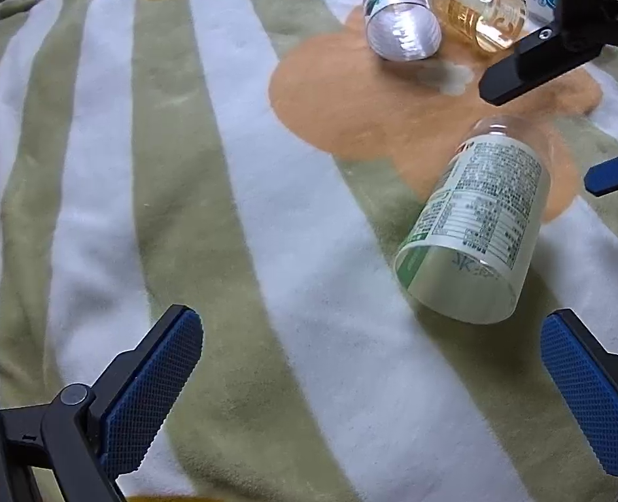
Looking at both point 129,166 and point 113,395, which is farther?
point 129,166

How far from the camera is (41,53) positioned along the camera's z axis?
1.323ft

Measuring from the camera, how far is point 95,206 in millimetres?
278

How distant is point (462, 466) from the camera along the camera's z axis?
16.8 cm

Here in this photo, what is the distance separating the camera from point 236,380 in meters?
0.20

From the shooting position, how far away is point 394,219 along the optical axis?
0.809 ft

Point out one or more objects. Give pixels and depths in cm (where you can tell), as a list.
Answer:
- flowered blanket (177, 202): 27.1 cm
- pale green printed label (475, 221)

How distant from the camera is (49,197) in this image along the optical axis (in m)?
0.29

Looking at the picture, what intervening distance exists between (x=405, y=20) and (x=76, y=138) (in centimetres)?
31.3

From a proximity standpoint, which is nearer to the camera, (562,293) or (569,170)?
(562,293)

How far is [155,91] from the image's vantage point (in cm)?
34.0

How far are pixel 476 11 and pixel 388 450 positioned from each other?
334 millimetres

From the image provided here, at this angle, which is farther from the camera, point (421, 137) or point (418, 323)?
point (421, 137)

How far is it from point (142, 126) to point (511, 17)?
0.34m

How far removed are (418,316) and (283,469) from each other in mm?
109

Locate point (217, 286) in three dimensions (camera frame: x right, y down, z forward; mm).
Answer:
(-54, 22, 235)

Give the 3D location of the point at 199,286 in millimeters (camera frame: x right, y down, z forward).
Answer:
(-66, 22, 237)

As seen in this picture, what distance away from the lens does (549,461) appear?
0.16 meters
